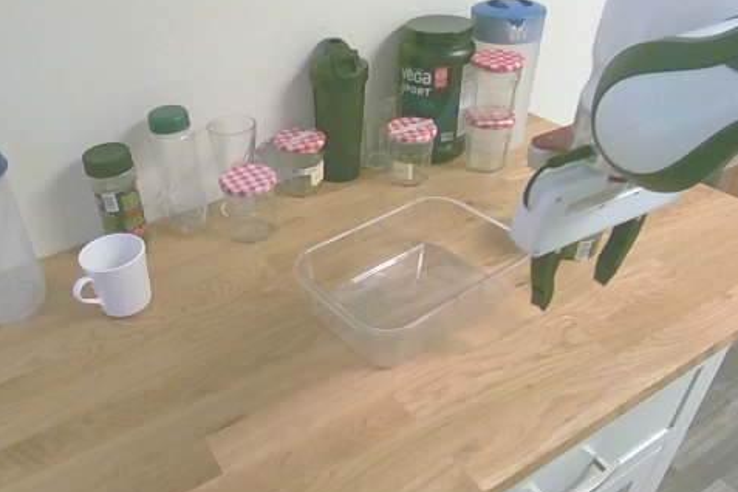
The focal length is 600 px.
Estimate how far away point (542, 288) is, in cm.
62.4
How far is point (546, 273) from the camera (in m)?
0.603
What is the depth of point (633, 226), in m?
0.614
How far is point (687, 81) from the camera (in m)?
0.355
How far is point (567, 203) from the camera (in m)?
0.536
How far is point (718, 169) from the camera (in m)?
0.369
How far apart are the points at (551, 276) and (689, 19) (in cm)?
25.3
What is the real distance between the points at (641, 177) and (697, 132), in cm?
5.2
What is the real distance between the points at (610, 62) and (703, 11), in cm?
6.7
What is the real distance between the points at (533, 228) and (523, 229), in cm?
1.1
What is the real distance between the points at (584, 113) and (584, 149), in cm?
3.0
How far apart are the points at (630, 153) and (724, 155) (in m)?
0.052
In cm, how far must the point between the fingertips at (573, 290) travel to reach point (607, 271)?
4.2
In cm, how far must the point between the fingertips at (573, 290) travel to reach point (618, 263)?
5.2
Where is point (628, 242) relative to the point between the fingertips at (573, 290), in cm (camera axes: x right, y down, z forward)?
4.4, -5.1, -3.0
